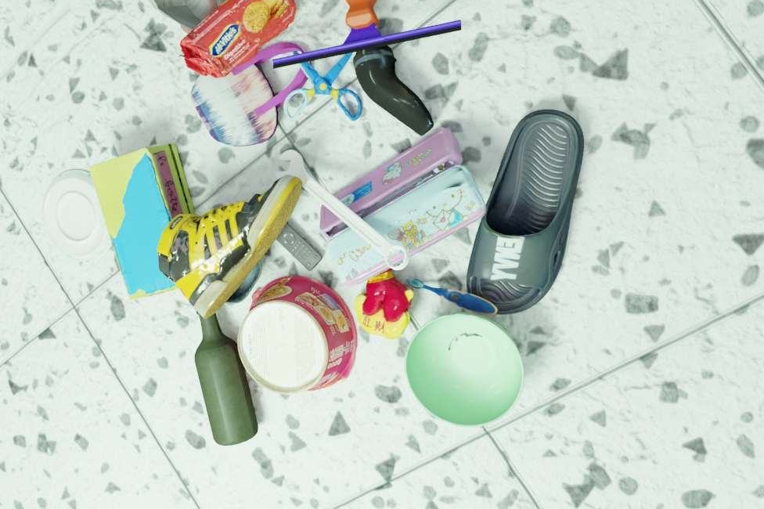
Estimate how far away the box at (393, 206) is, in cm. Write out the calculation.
Edge pixels: (326, 253), (472, 176)
Physical size parallel to the image plane: about 21.3 cm
Apparent size = sqrt((472 - 326)^2 + (253 - 176)^2) = 165 px
Focal length: about 720 px
Distance from the camera = focal length * physical size / apparent size = 720 * 21.3 / 165 = 92.9 cm
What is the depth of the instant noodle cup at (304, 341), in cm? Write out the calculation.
Edge pixels: (237, 336), (357, 335)
Physical size parallel to the image plane: about 17.4 cm
Apparent size = sqrt((357 - 237)^2 + (336 - 335)^2) = 120 px
Distance from the camera = focal length * physical size / apparent size = 720 * 17.4 / 120 = 104.4 cm
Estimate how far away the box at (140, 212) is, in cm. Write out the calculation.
Edge pixels: (130, 152), (172, 288)
Physical size parallel to the image plane: about 22.0 cm
Apparent size = sqrt((172 - 130)^2 + (288 - 152)^2) = 142 px
Distance from the camera = focal length * physical size / apparent size = 720 * 22.0 / 142 = 111.5 cm
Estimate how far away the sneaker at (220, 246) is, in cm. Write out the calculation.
Edge pixels: (298, 178), (194, 309)
Physical size parallel to the image plane: about 23.0 cm
Apparent size = sqrt((298 - 194)^2 + (309 - 178)^2) = 167 px
Distance from the camera = focal length * physical size / apparent size = 720 * 23.0 / 167 = 99.2 cm
